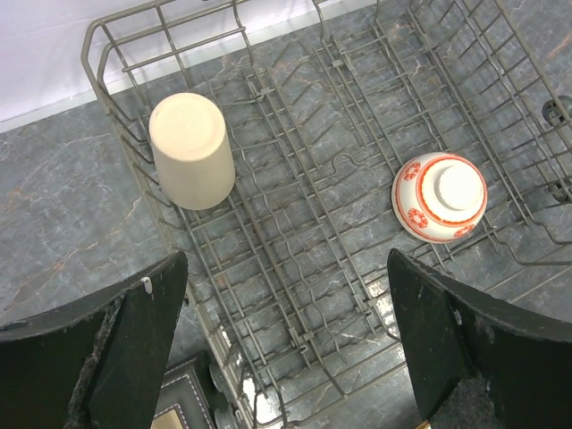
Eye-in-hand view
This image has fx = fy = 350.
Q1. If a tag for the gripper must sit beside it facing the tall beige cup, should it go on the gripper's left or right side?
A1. Left.

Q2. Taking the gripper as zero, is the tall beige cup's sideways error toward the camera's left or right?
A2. Left.

